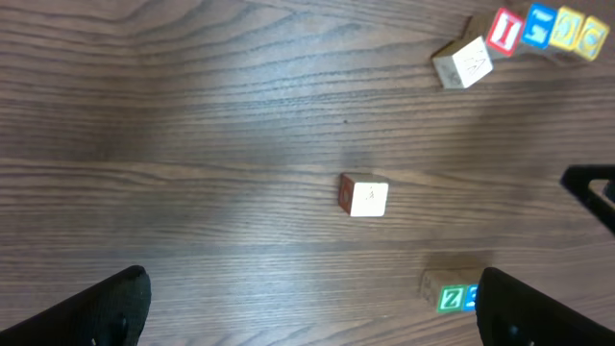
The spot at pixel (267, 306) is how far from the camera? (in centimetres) Roughly 29.3 centimetres
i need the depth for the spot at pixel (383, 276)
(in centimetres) Roughly 32.0 centimetres
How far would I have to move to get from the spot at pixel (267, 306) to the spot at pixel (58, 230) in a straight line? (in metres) Roughly 0.180 metres
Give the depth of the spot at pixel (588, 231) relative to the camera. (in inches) Roughly 15.2 inches
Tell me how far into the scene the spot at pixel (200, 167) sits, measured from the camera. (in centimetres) Roughly 24.5 centimetres
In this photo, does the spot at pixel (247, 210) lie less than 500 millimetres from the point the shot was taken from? Yes
